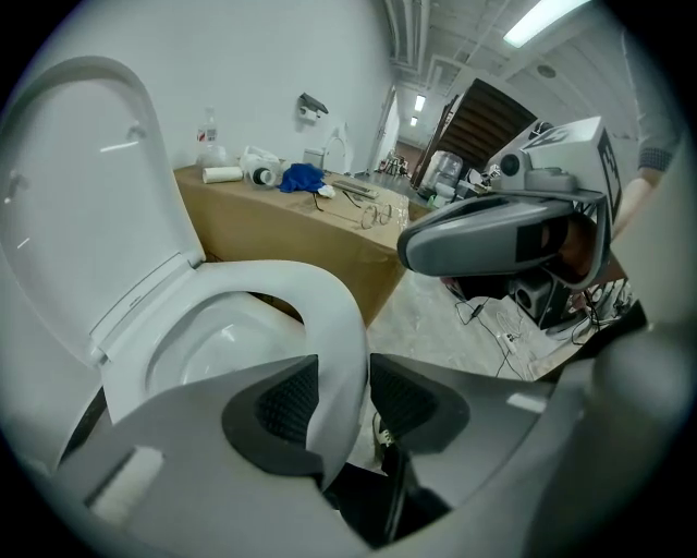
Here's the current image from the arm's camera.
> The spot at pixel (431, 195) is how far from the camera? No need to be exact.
about 296 centimeters
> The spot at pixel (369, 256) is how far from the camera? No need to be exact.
about 26 centimeters
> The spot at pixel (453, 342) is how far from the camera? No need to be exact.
about 95 centimeters
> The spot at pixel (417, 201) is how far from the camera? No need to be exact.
about 274 centimeters
